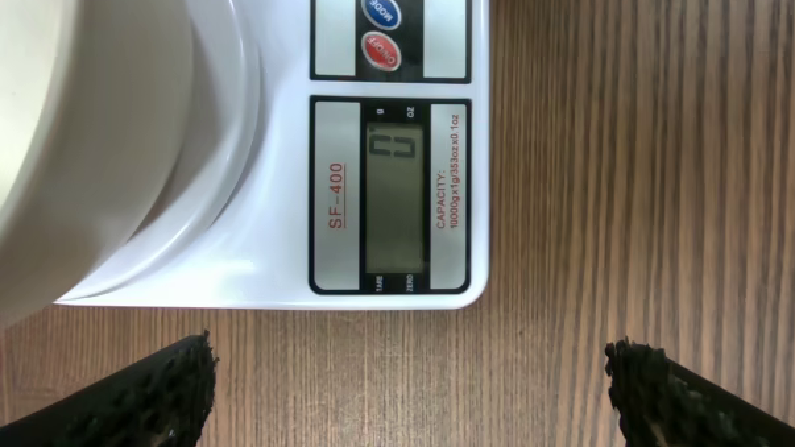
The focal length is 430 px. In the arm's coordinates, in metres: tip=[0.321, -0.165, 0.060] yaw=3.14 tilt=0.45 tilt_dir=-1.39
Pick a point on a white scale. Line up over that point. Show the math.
White scale: pixel (321, 211)
Going straight down, the gripper lands at: (434, 306)
Offset right in the picture ~ -0.038 m
Offset up in the picture ~ 0.033 m
Picture right, in the arm's axes = (cos(yaw), sin(yaw)) = (cos(3.14), sin(3.14)) = (-1.000, 0.002)
Picture up, in the arm's axes = (-sin(yaw), cos(yaw)) = (-0.002, -1.000)
Move = offset right * picture right + offset up * picture up = -0.038 * (-1.000, 0.002) + 0.033 * (-0.002, -1.000) = (0.038, -0.033) m
Target = tip + move = (0.321, -0.165) + (0.038, -0.033) = (0.359, -0.198) m
Distance to move = sqrt(0.038**2 + (-0.033)**2) = 0.050 m
Lined up to begin with (within 0.02 m)? 0.050 >= 0.02, so no
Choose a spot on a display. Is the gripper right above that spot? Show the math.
Display: pixel (393, 139)
Going straight down, the gripper lands at: (434, 306)
Offset right in the picture ~ -0.014 m
Offset up in the picture ~ 0.058 m
Picture right, in the arm's axes = (cos(yaw), sin(yaw)) = (cos(3.14), sin(3.14)) = (-1.000, 0.002)
Picture up, in the arm's axes = (-sin(yaw), cos(yaw)) = (-0.002, -1.000)
Move = offset right * picture right + offset up * picture up = -0.014 * (-1.000, 0.002) + 0.058 * (-0.002, -1.000) = (0.014, -0.058) m
Target = tip + move = (0.321, -0.165) + (0.014, -0.058) = (0.335, -0.223) m
Distance to move = sqrt(0.014**2 + (-0.058)**2) = 0.060 m
Lined up (within 0.02 m)? 0.060 >= 0.02, so no
